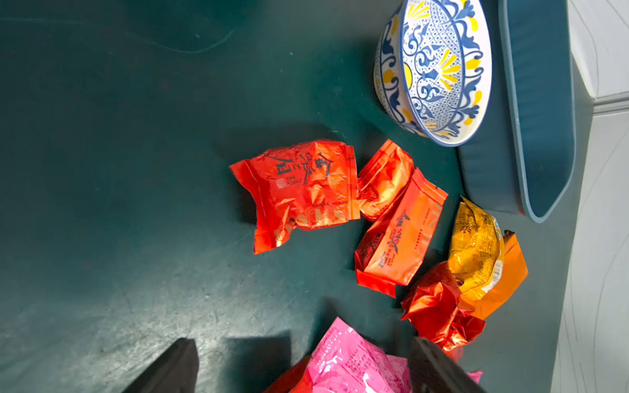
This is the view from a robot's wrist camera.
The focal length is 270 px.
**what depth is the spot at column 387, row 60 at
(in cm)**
19.1 centimetres.

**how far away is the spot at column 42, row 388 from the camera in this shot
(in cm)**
11.7 centimetres.

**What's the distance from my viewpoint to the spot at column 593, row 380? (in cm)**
54.5 centimetres.

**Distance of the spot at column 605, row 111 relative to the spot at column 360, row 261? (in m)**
0.775 metres.

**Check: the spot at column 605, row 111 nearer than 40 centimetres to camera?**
Nope.

